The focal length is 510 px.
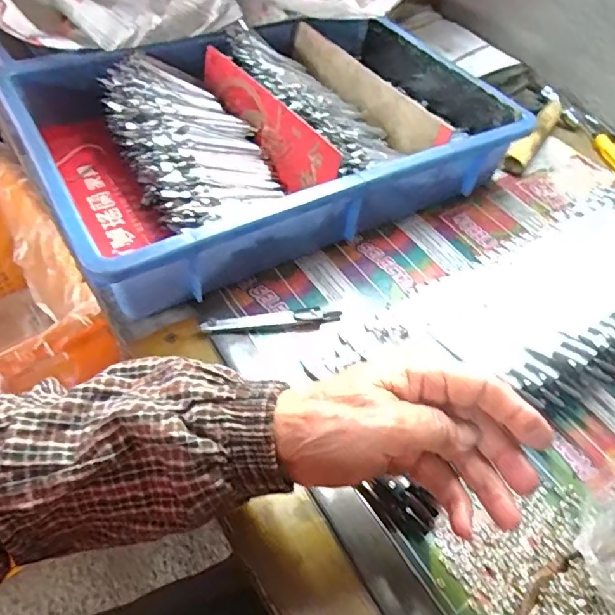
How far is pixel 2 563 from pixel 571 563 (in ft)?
1.04

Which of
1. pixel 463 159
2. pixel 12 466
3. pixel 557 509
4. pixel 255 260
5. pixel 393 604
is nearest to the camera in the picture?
pixel 12 466

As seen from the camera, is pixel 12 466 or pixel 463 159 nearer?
pixel 12 466

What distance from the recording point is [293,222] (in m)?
0.40

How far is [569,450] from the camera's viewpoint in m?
0.36

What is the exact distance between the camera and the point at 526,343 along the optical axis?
37.1 cm

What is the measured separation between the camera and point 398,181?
432 mm

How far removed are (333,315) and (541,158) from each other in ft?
1.14

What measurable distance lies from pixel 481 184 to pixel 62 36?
1.473 feet

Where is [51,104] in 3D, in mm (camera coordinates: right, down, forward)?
(-254, -201, 508)

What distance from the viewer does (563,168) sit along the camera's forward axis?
0.58 m

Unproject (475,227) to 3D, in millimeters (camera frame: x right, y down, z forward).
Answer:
(166, -79, 501)

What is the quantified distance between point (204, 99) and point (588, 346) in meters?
0.41

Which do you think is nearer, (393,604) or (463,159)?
(393,604)

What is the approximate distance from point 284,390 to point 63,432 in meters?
0.12

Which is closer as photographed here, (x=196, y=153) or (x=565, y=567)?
(x=565, y=567)

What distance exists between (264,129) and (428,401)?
1.081 feet

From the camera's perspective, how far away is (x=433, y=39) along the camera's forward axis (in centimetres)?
68.6

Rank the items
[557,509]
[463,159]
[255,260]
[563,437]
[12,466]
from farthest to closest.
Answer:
[463,159], [255,260], [563,437], [557,509], [12,466]

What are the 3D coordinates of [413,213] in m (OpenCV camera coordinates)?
(0.104, -0.092, 0.499)

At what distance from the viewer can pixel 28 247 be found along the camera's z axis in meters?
0.66

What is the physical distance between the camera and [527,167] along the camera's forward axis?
1.860ft

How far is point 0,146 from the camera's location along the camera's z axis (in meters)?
0.68
